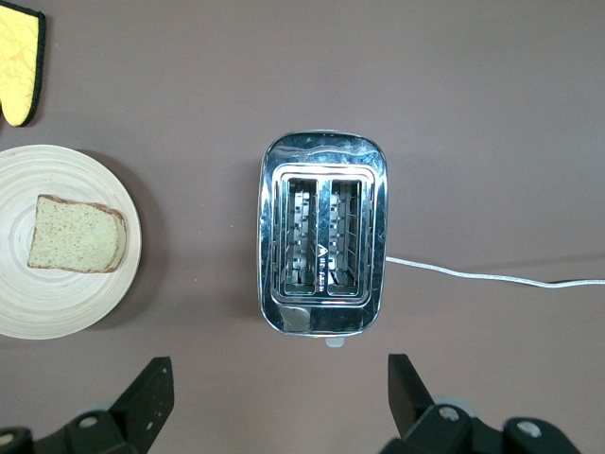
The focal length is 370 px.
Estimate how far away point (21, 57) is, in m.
0.579
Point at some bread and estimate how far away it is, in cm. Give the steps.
Location: (78, 235)
Edges: (35, 230), (125, 244)
Size in pixels = sqrt((125 - 35)**2 + (244 - 230)**2) = 91 px
True size ~ 14.8 cm
Distance from the camera = focal length * true size / size in pixels = 370 * 14.8 / 91 = 60.2 cm
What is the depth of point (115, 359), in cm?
62.9
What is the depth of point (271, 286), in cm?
44.0
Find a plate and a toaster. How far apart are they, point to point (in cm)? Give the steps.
Plate: at (44, 303), depth ~ 60.0 cm
Toaster: at (322, 193), depth ~ 43.6 cm
Offset in the image plane ~ 48.1 cm
Depth offset = 60.0 - 43.6 = 16.4 cm
Total distance = sqrt(offset in the image plane**2 + depth offset**2) = sqrt(48.1**2 + 16.4**2) = 50.8 cm
